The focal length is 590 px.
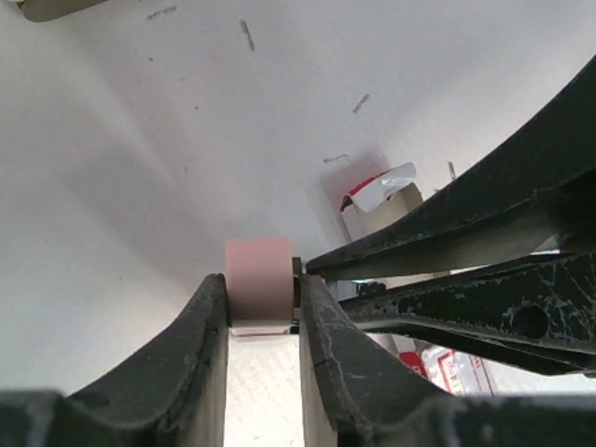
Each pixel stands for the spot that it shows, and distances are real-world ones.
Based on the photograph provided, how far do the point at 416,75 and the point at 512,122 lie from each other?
0.069m

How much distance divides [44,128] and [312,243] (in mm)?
104

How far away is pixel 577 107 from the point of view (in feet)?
0.380

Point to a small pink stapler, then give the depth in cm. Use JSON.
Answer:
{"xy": [259, 275], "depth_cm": 13.4}

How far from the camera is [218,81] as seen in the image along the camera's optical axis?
0.215 metres

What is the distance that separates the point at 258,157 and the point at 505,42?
6.92 inches

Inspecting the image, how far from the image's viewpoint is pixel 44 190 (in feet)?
0.576

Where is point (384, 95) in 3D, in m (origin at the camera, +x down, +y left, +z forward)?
(-0.057, -0.038, 0.261)

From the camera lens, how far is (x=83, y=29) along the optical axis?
0.190 metres

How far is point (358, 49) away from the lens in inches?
10.11

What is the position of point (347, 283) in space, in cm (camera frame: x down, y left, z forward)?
(1.8, -1.5, 18.0)

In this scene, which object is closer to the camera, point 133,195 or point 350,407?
point 350,407

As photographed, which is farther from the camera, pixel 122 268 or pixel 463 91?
pixel 463 91

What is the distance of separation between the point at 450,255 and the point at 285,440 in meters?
0.096

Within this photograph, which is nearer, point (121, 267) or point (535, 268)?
point (535, 268)

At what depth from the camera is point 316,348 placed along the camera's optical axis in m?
0.096

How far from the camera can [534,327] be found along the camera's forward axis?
0.127 meters

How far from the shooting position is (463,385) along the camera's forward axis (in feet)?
0.798
